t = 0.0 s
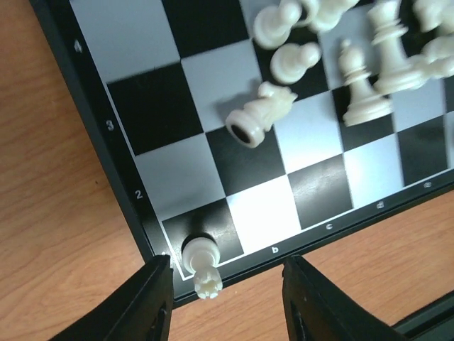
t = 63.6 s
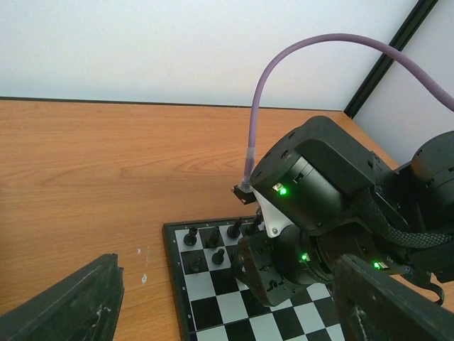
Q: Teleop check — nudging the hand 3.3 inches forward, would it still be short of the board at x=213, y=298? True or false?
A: True
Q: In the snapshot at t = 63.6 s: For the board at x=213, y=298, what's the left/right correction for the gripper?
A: 0.7 inches to the left
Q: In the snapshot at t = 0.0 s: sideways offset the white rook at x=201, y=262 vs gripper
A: 0.5 inches to the left
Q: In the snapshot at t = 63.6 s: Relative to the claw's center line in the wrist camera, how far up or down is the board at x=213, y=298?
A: 8.0 inches down
